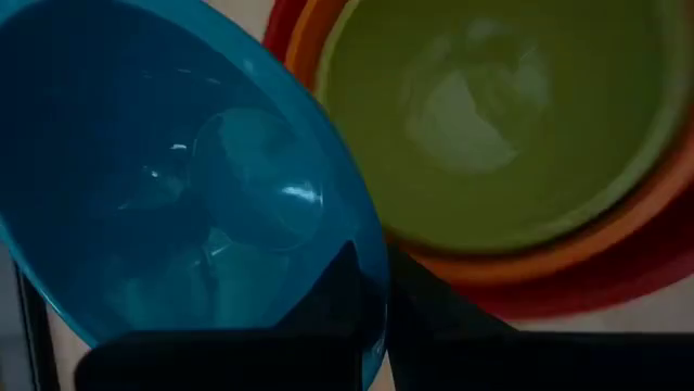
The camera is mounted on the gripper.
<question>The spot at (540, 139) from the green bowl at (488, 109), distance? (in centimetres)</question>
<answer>Approximately 3.6 centimetres.</answer>
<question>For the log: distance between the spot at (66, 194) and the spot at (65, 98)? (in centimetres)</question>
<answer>Approximately 4.2 centimetres.</answer>
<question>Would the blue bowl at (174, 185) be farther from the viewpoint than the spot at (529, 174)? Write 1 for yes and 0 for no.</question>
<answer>0</answer>
